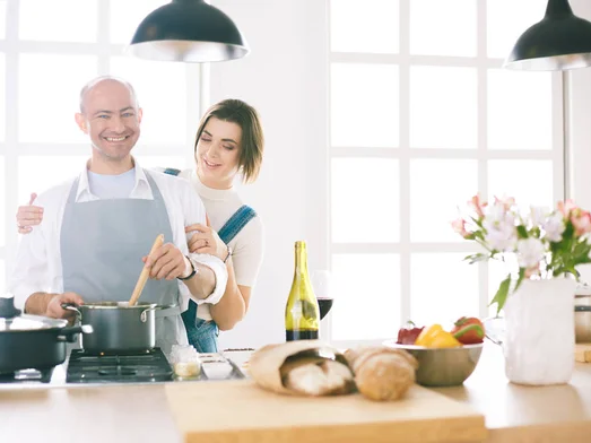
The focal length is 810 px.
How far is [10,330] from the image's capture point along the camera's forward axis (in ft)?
5.34

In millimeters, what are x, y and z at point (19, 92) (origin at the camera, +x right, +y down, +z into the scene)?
(-1355, -636, 3990)

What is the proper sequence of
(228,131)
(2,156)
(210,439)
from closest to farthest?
1. (210,439)
2. (228,131)
3. (2,156)

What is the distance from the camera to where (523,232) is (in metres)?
1.74

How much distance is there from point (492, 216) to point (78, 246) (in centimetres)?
140

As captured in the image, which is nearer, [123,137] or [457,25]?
[123,137]

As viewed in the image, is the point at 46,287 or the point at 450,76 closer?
the point at 46,287

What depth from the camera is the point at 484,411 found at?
152cm

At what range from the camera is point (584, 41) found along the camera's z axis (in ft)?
8.70

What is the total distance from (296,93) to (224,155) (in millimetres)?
1115

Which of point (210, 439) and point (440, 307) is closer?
point (210, 439)

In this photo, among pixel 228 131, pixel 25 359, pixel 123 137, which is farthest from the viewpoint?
pixel 228 131

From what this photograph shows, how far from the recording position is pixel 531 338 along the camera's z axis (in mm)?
1807

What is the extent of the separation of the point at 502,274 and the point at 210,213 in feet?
6.99

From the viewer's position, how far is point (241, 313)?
297 centimetres

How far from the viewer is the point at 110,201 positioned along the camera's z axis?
8.49 feet

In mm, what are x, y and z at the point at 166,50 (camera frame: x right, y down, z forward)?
(-419, -557, 2648)

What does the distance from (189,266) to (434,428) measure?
1081 mm

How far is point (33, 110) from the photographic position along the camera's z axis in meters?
4.06

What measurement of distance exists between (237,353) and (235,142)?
3.44 ft

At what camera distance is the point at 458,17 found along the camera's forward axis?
455cm

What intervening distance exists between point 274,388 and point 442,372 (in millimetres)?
407

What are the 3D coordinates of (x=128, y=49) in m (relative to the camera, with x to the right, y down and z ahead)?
(-0.52, -0.53, 2.51)
